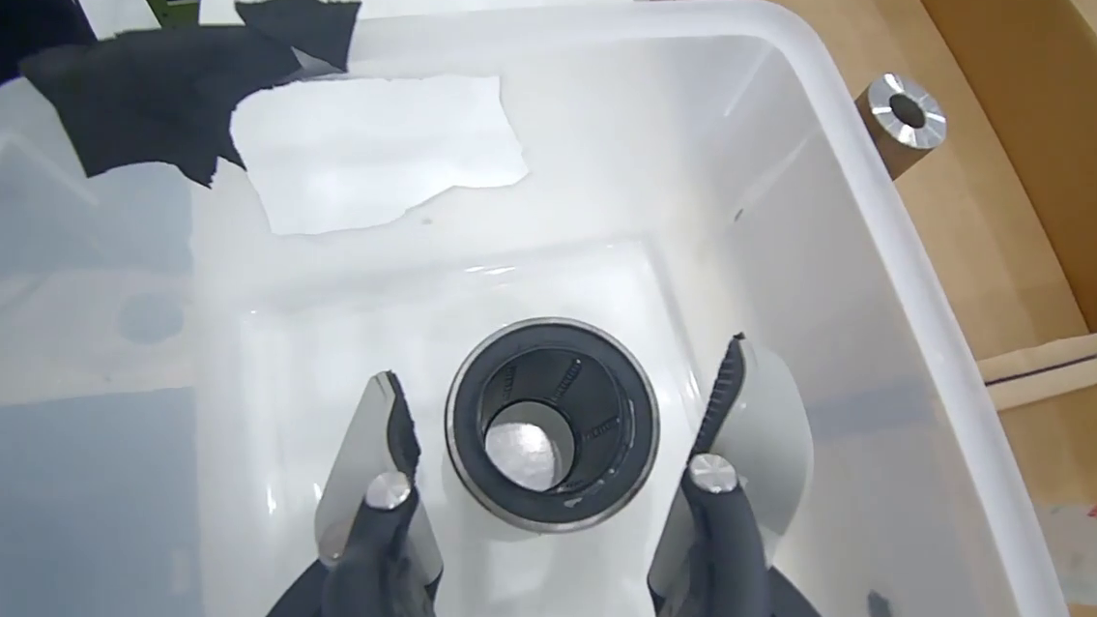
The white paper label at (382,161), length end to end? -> 69 millimeters or so.
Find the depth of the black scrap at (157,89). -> Close to 91 millimeters.
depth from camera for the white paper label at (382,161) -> Approximately 127 millimeters.
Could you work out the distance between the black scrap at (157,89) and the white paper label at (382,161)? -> 50 millimeters or so.
